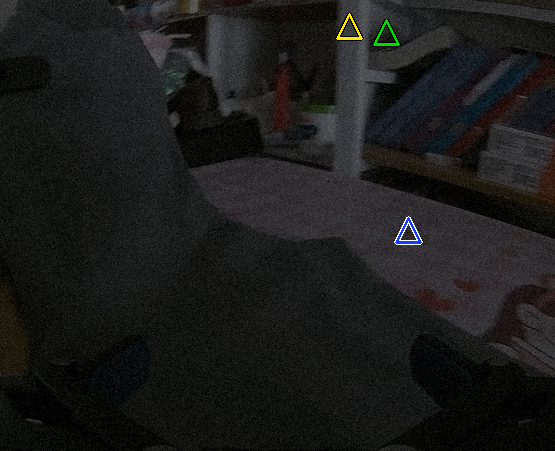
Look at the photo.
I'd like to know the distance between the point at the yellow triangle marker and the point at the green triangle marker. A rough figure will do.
0.16 meters
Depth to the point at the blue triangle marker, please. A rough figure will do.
0.43 meters
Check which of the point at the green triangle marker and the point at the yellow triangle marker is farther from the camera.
The point at the green triangle marker
